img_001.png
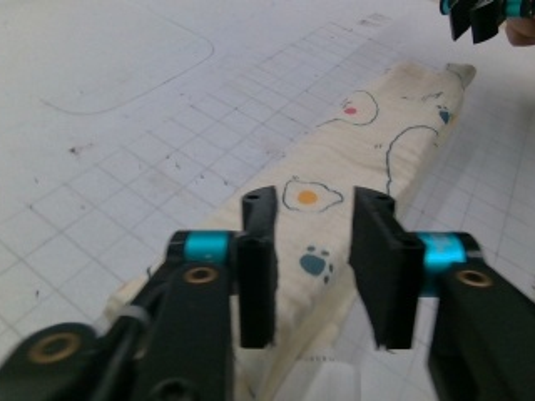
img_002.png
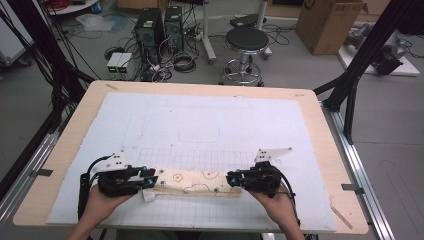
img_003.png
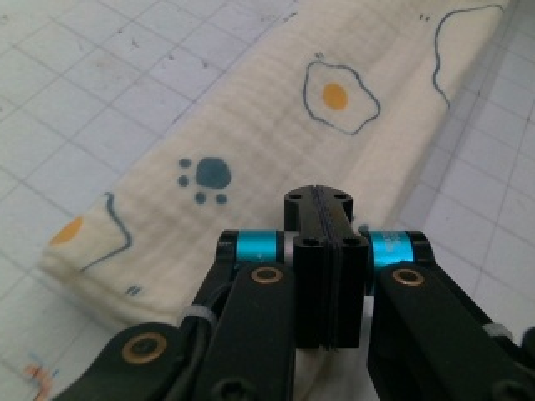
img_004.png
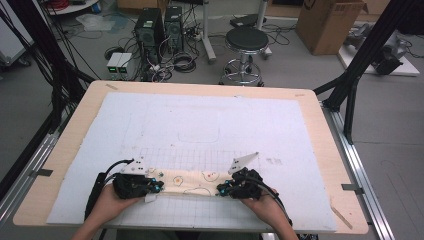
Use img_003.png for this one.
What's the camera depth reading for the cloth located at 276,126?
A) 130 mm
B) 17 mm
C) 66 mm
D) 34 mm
A

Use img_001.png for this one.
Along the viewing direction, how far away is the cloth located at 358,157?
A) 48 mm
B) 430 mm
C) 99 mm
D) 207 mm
D

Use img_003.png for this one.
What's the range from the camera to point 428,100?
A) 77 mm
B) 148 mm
B

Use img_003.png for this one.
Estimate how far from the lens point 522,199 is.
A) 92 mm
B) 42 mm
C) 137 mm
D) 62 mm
C

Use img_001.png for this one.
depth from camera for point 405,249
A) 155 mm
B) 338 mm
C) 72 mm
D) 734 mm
C

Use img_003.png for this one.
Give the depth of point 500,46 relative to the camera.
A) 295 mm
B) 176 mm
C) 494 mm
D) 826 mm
B

